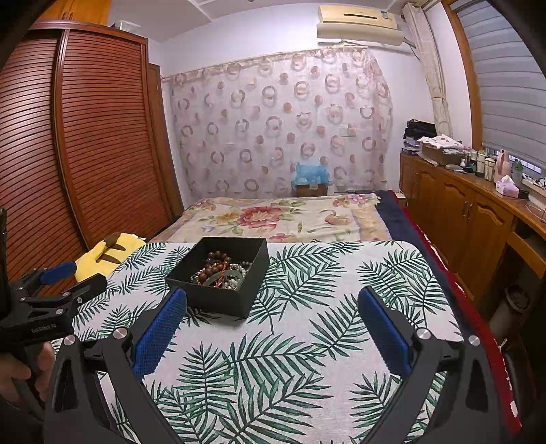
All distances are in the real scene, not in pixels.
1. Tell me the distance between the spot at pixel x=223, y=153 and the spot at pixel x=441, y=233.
approximately 217.2 centimeters
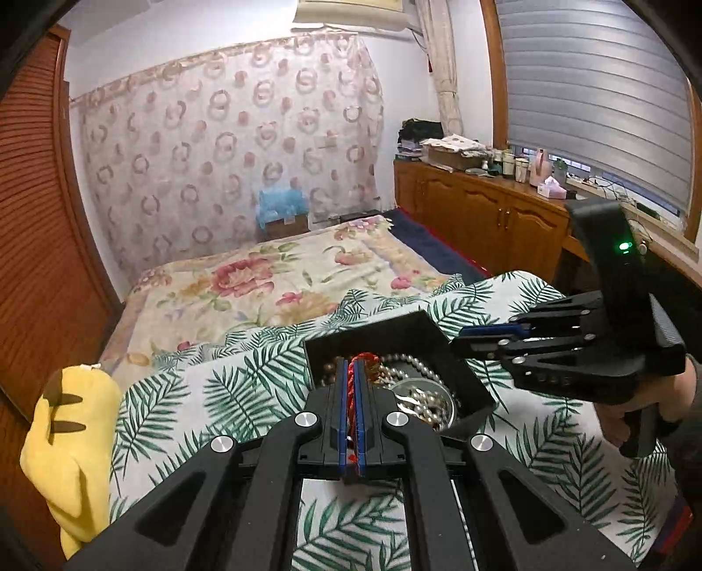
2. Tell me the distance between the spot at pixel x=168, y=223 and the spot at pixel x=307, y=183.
approximately 109.6 centimeters
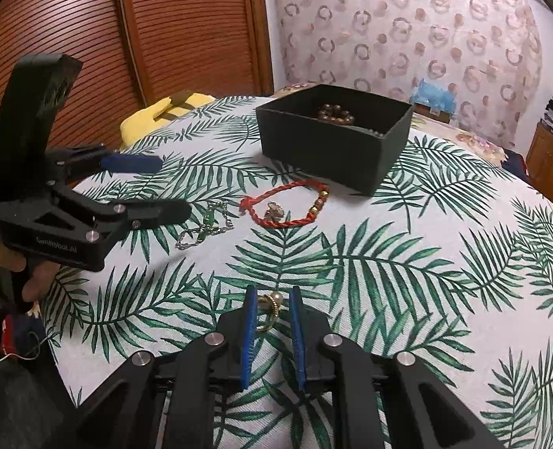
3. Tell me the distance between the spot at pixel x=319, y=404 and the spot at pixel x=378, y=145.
approximately 17.1 centimeters
